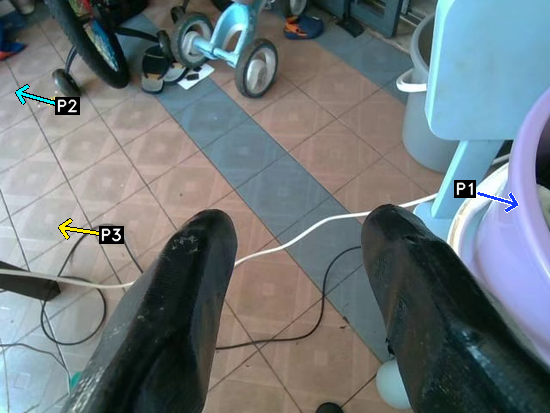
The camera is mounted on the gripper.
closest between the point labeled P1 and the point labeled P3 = the point labeled P1
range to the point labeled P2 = 132.3 cm
